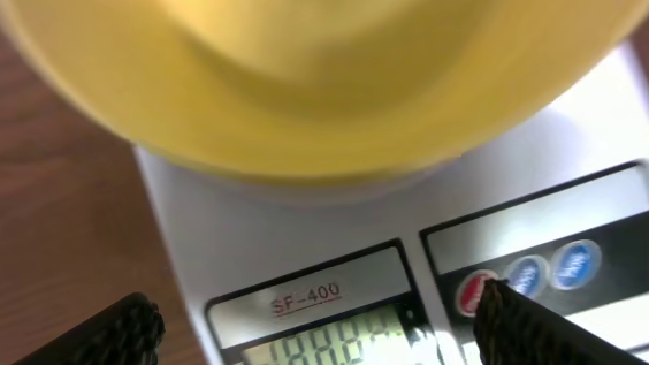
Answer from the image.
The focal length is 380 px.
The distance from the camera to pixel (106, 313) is 7.9 centimeters.
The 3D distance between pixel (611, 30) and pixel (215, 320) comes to 12.1 centimeters.
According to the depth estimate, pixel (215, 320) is 12.0 centimeters from the camera.
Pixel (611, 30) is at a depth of 5.4 centimeters.
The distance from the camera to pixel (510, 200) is 11.1 centimeters.
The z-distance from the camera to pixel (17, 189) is 15.3 centimeters.
